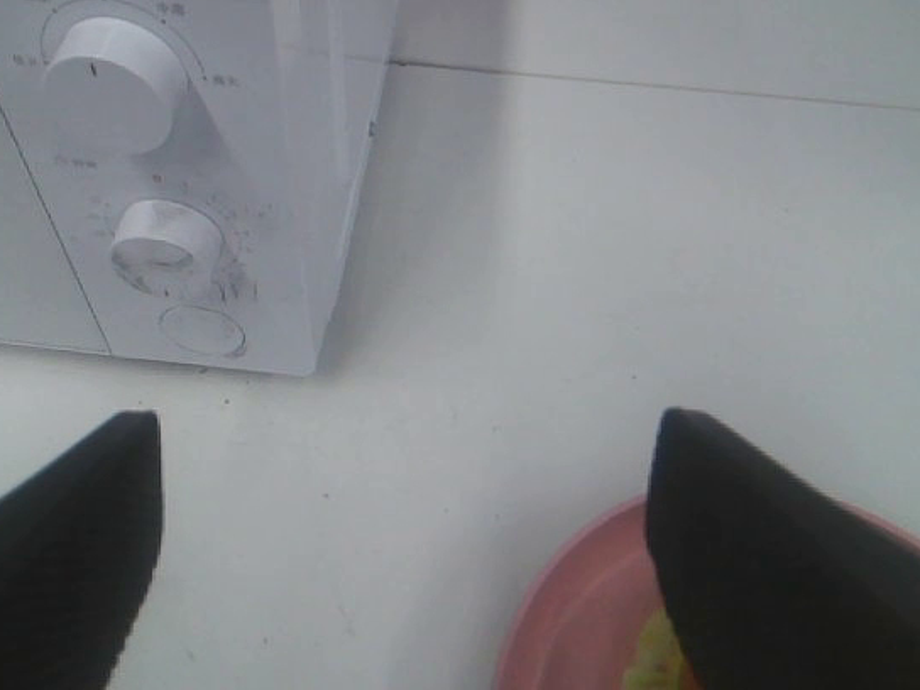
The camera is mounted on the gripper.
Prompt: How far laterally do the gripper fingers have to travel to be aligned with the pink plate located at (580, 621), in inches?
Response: right by 3

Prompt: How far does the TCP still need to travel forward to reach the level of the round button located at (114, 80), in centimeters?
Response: 14

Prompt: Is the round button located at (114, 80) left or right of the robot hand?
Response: left

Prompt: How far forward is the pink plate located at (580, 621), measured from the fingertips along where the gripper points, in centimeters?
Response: 14

